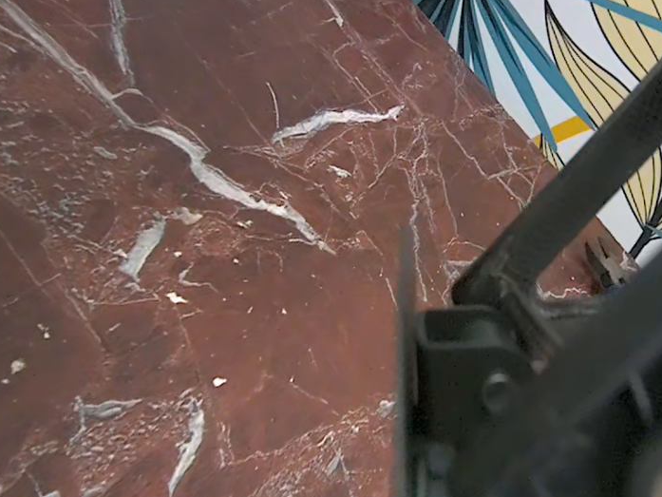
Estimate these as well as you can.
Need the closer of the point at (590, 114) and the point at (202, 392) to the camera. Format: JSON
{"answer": "point at (202, 392)"}
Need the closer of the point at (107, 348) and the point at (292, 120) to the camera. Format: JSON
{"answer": "point at (107, 348)"}
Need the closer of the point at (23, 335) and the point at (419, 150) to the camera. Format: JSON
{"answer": "point at (23, 335)"}
